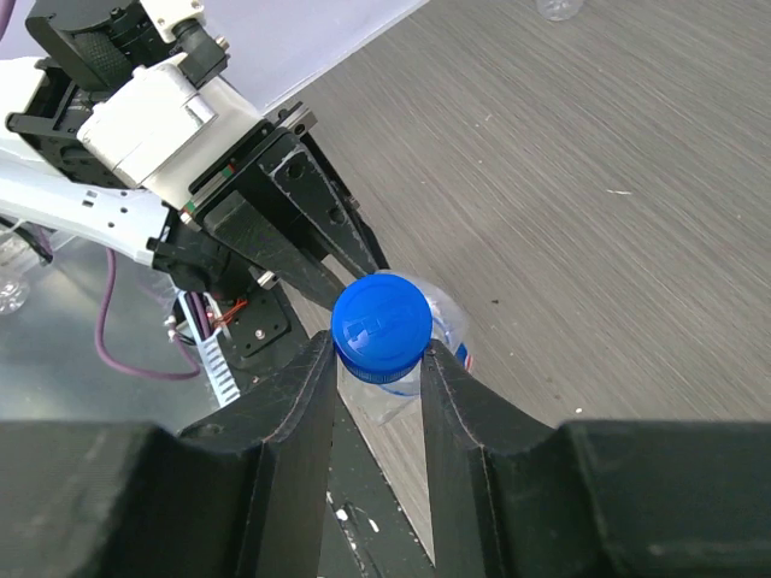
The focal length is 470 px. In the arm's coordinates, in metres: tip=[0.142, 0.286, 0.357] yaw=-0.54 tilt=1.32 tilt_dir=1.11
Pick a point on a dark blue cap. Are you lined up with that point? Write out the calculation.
Dark blue cap: pixel (381, 316)
Going straight down, the gripper lands at: (378, 345)
Error right in the picture: about 0.007 m
Error up in the picture: about 0.002 m
Picture right, in the arm's axes = (cos(yaw), sin(yaw)) = (cos(-0.54), sin(-0.54)) = (0.858, -0.514)
Picture up, in the arm's axes = (-sin(yaw), cos(yaw)) = (0.514, 0.858)
Move = error right * picture right + error up * picture up = 0.007 * (0.858, -0.514) + 0.002 * (0.514, 0.858) = (0.007, -0.002) m
Target = tip + move = (0.142, 0.286) + (0.007, -0.002) = (0.149, 0.284) m
Length of the move = sqrt(0.007^2 + (-0.002)^2) = 0.007 m
Lined up (within 0.02 m)? 0.007 < 0.02, so yes
